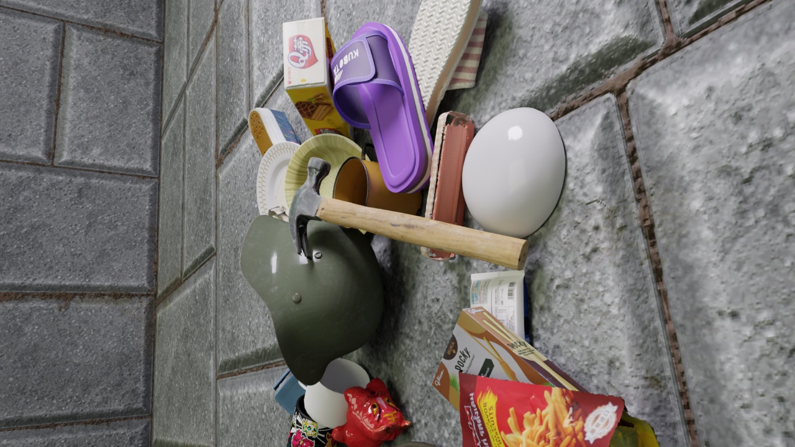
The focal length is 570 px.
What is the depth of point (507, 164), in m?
0.611
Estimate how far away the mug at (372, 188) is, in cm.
81.0
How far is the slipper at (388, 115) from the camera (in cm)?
75.5
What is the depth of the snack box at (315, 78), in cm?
89.4
